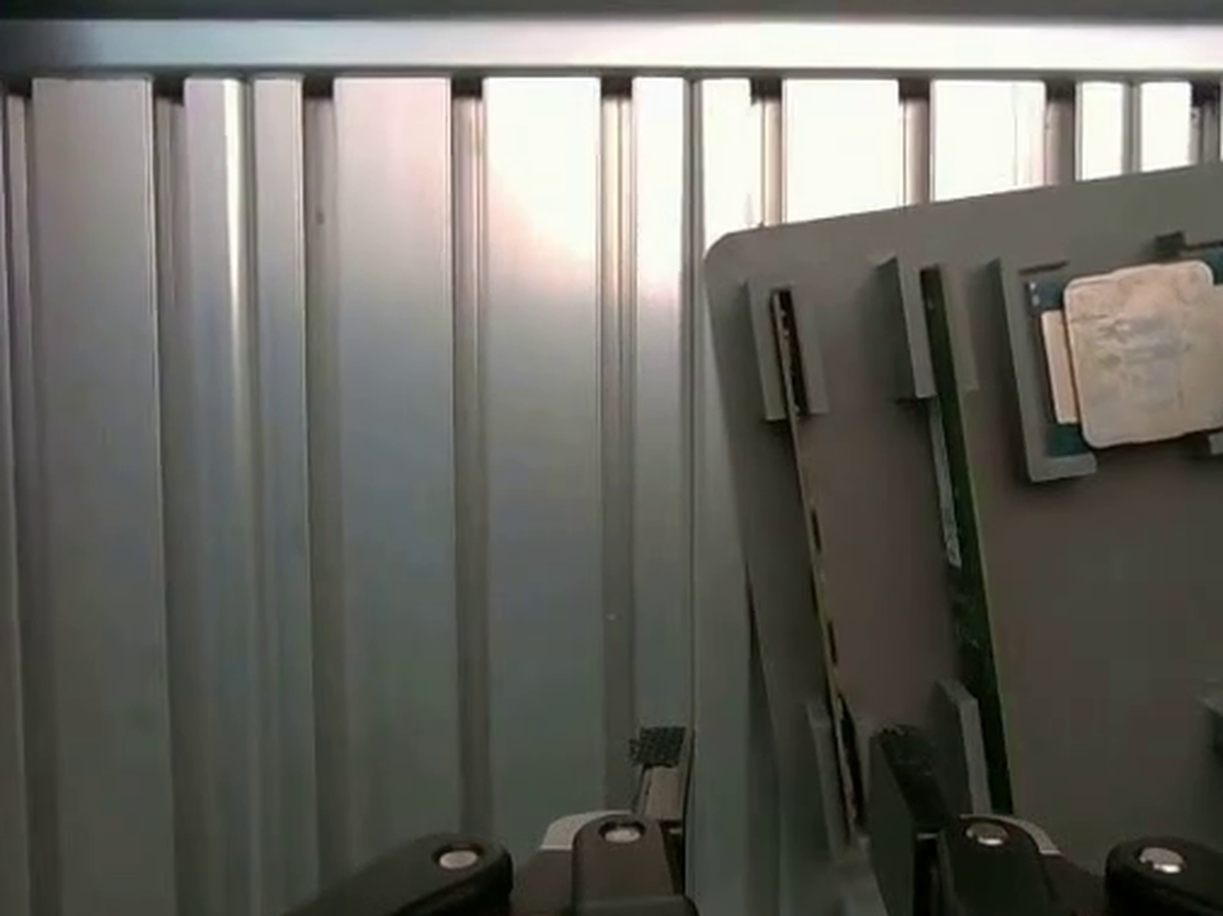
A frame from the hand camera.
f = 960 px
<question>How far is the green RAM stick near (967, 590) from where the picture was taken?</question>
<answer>Around 0.237 m.</answer>
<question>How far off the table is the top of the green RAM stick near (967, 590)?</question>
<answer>It reaches 0.029 m.</answer>
